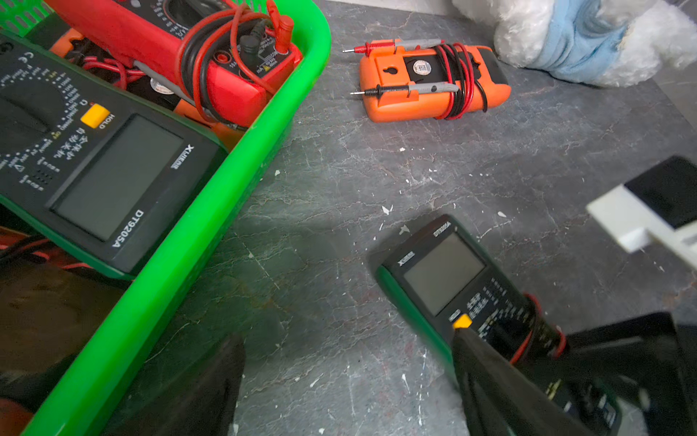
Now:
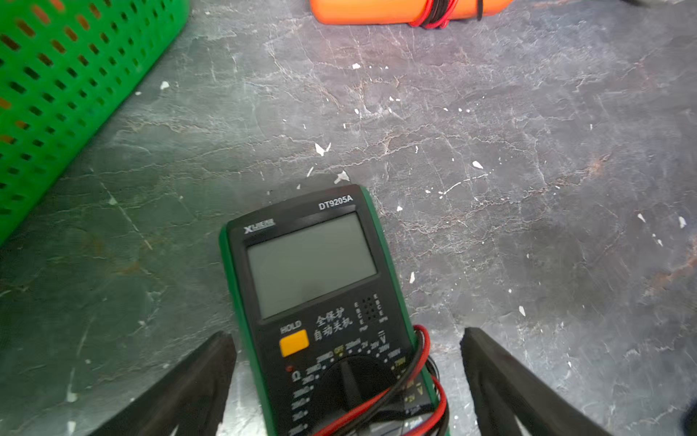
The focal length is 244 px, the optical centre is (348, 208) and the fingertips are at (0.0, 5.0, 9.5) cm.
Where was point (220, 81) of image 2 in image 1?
[312, 167]
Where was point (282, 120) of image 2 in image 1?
[357, 191]
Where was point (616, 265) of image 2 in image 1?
[629, 289]
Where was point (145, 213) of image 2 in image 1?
[272, 263]
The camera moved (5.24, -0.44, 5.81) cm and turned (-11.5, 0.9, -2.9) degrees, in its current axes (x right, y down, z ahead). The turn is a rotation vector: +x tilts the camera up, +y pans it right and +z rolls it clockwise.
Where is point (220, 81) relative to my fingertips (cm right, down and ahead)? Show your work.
Match in image 1: (312, 167)
Lens distortion: small
With the camera's turn undone = (312, 167) rotated by (11.5, -0.9, 2.9) degrees = (309, 112)
Shift in x = 309 − 220 = 89 px
Pixels from centre = 309 − 348 = -39 px
Depth = (focal length × move right − pixels from centre × move ahead) / shift = (244 × 5.24 − (-39) × 5.81) / 89 = (1278.56 − (-226.59)) / 89 = 1505.15 / 89 = 16.9 cm
Right of the camera ≈ -8.8 cm
Down from the camera ≈ -8.3 cm
Offset = (right, down, depth) − fingertips = (-8.8, -8.3, 16.9) − (0.0, 5.0, 9.5) = (-8.8, -13.3, 7.4) cm
Is that point where the fingertips would close? no
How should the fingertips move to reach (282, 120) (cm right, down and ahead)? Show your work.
Match in image 1: (357, 191)
Lens distortion: small
With the camera's turn undone = (357, 191) rotated by (11.5, -0.9, 2.9) degrees = (356, 141)
Shift in x = 356 − 282 = 74 px
Pixels from centre = 356 − 348 = 8 px
Depth = (focal length × move right − pixels from centre × move ahead) / shift = (244 × 5.24 − 8 × 5.81) / 74 = (1278.56 − 46.48) / 74 = 1232.08 / 74 = 16.6 cm
Right of the camera ≈ -4.5 cm
Down from the camera ≈ -5.6 cm
Offset = (right, down, depth) − fingertips = (-4.5, -5.6, 16.6) − (0.0, 5.0, 9.5) = (-4.5, -10.6, 7.1) cm
Is that point where the fingertips would close? no
